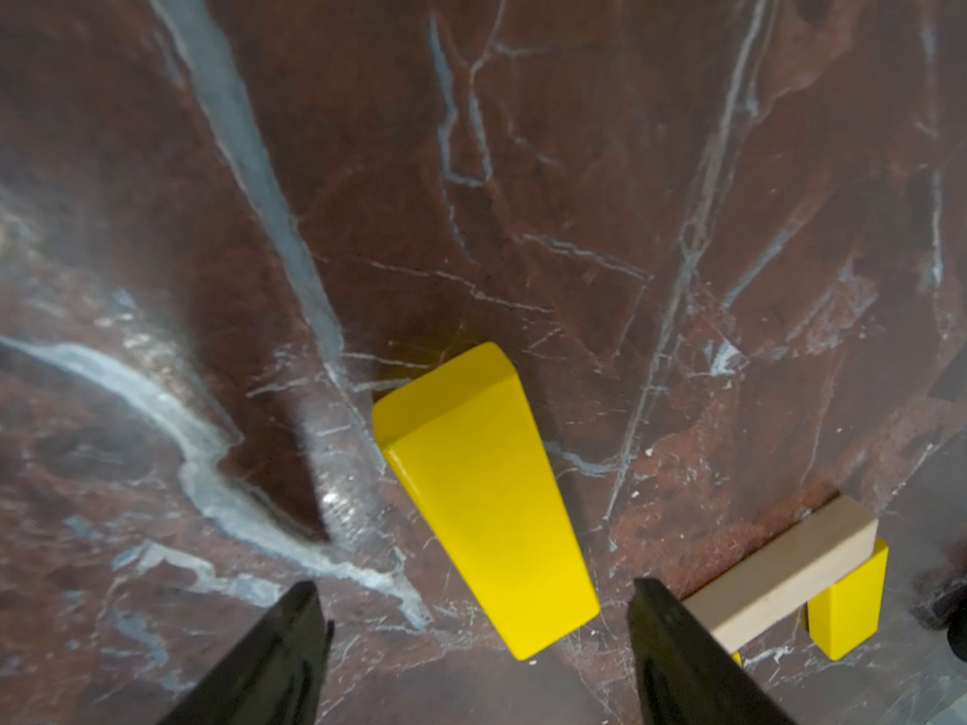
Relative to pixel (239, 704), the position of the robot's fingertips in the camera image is higher.
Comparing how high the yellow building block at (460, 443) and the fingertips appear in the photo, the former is higher.
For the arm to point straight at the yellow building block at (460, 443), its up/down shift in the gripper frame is 3.6 cm up.
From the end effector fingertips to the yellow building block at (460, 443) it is 3.7 cm.
